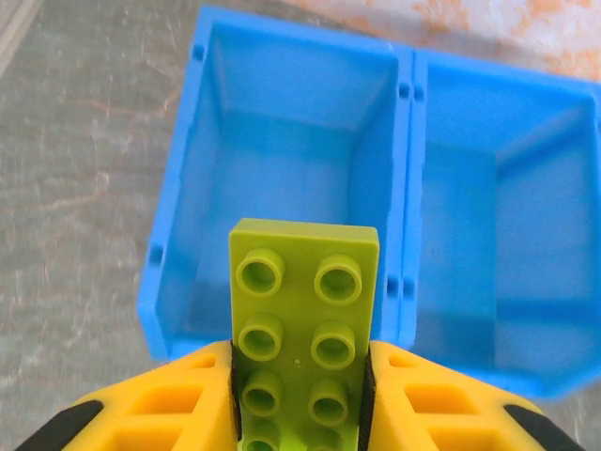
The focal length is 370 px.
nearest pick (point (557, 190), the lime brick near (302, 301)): The lime brick near (302, 301)
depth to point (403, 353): 8.3 centimeters
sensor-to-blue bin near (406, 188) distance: 24.3 centimeters
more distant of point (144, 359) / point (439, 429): Point (144, 359)
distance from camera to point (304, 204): 34.4 centimeters
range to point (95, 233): 31.8 centimeters
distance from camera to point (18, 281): 30.3 centimeters
